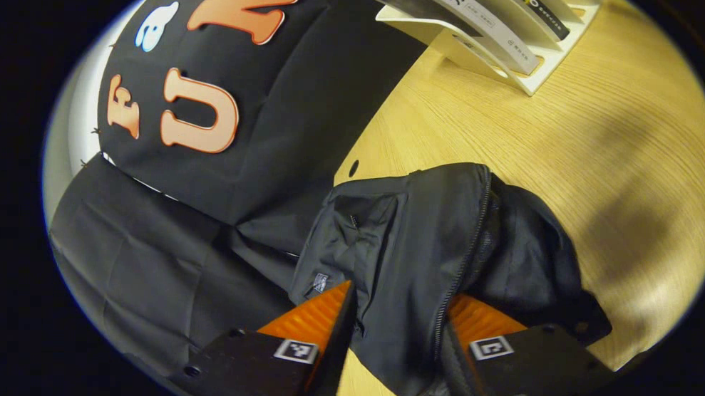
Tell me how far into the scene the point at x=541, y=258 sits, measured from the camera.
Approximately 97 millimetres.
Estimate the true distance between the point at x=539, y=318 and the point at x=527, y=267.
Approximately 40 millimetres.
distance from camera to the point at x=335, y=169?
Approximately 809 millimetres.
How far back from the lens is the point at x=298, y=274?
Approximately 410 millimetres.
